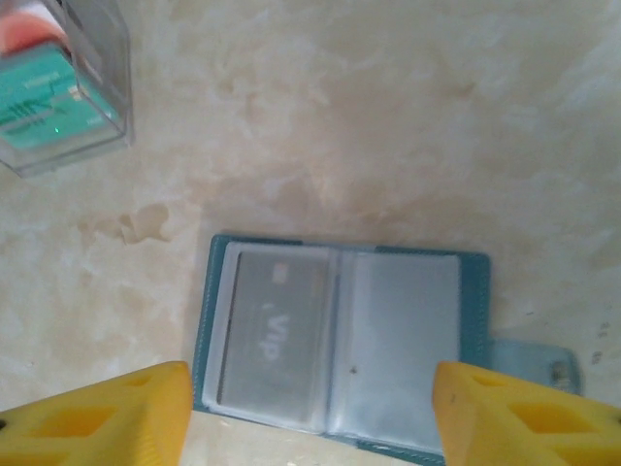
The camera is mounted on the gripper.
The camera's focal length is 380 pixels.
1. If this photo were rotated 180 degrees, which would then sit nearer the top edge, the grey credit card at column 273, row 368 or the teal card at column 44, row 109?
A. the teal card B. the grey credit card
B. the grey credit card
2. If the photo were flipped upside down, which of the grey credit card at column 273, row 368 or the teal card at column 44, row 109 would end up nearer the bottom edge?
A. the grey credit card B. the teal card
B. the teal card
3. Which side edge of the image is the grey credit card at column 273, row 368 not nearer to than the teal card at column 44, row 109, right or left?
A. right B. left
B. left
